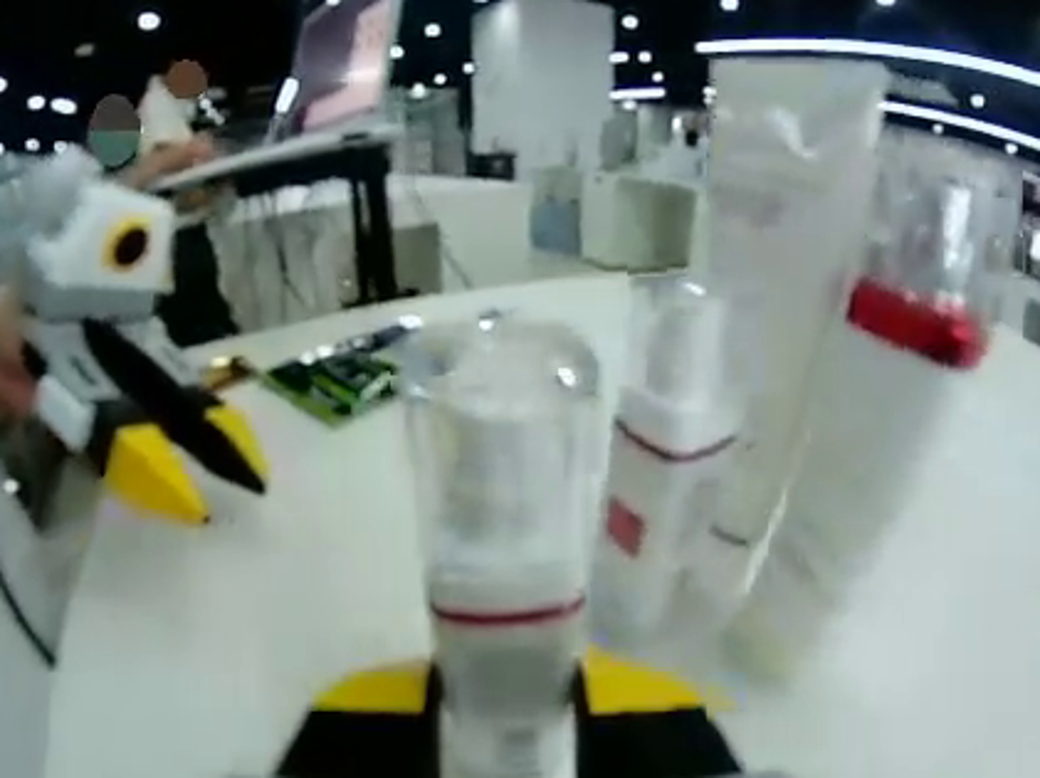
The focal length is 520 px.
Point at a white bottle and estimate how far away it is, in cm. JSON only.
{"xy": [675, 423], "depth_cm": 11.9}
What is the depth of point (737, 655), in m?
0.160
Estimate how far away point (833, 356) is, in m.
0.113
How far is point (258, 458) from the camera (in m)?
0.216
